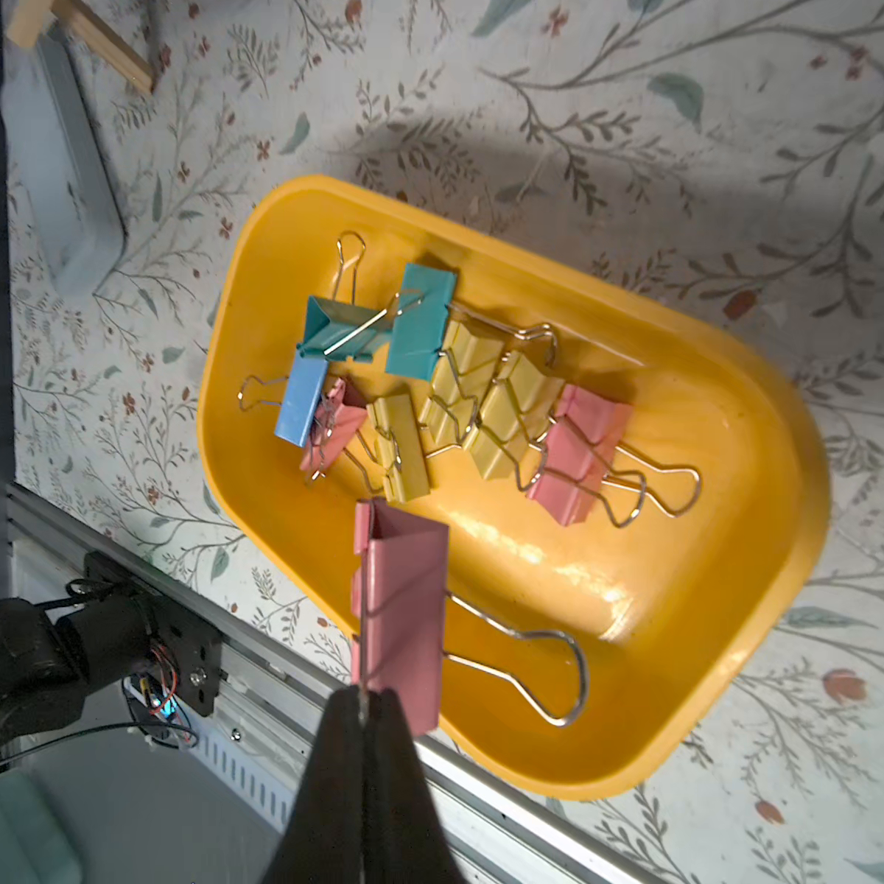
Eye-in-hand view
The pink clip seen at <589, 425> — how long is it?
Somewhere around 5.0 centimetres.
